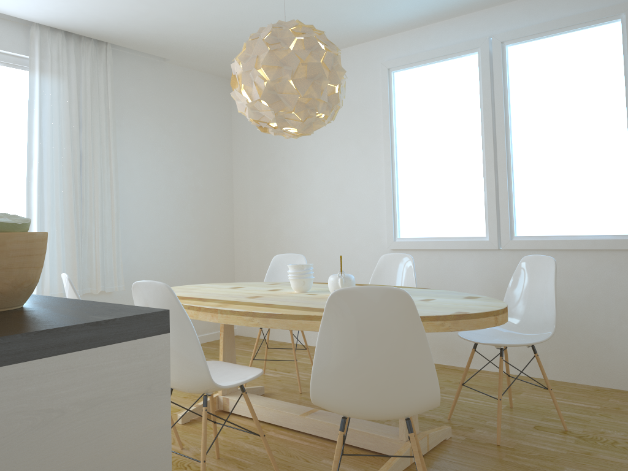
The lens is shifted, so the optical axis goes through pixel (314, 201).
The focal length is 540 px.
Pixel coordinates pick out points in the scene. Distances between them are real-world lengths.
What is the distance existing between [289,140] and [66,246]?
220cm

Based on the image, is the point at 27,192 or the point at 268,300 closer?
the point at 268,300

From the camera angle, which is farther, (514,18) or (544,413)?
(514,18)

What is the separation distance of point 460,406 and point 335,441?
91 cm

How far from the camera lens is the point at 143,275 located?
484cm

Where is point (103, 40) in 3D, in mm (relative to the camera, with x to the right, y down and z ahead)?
(-1753, -1339, 4530)

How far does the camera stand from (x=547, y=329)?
2.87 meters

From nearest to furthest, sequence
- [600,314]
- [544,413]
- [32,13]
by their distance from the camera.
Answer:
1. [544,413]
2. [600,314]
3. [32,13]

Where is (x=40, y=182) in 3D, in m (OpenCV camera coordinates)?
(-2.07, -0.14, 4.12)

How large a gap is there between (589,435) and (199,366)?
2037 mm

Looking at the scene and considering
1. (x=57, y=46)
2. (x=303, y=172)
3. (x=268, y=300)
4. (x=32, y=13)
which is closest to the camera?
(x=268, y=300)

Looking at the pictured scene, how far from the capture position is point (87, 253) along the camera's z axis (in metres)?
4.35

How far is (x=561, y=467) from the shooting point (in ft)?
7.89

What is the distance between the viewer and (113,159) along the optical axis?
458 cm

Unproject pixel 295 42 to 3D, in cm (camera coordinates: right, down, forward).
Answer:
(-9, -80, 274)

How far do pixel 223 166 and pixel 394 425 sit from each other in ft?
11.2

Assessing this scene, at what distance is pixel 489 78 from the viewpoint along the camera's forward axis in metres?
4.01

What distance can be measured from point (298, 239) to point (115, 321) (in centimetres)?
432

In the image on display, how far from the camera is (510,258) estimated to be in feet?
12.9

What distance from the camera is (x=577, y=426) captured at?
2874 millimetres

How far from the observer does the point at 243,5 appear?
3.91 m

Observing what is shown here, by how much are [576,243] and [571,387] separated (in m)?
0.94

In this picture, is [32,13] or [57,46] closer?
[32,13]
